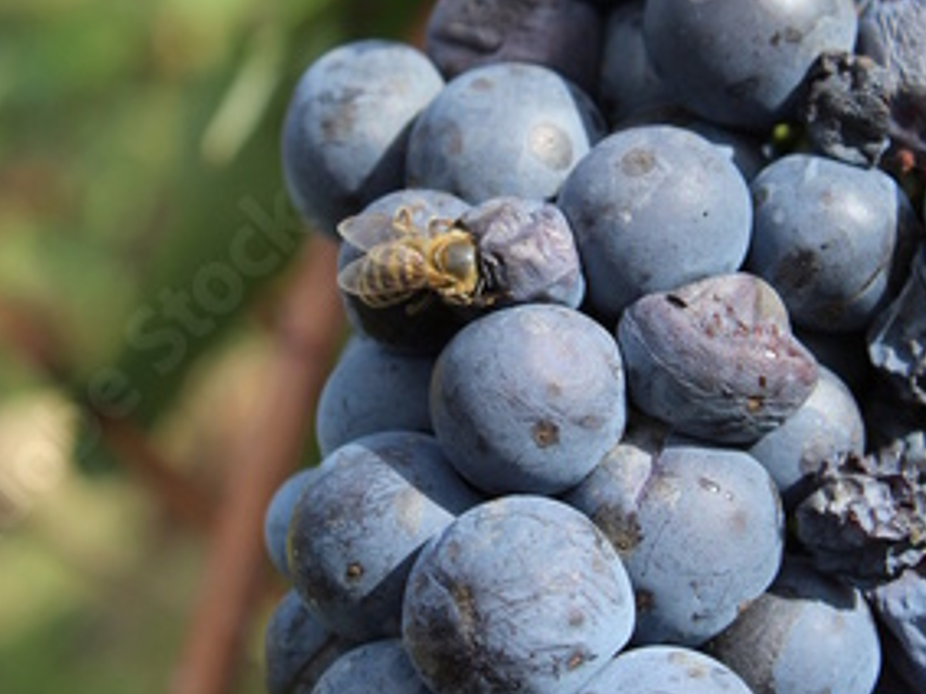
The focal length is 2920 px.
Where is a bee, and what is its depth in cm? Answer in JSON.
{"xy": [410, 260], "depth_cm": 22.0}
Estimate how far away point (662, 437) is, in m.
0.22
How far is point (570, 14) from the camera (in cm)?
24.1
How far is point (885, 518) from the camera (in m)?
0.22
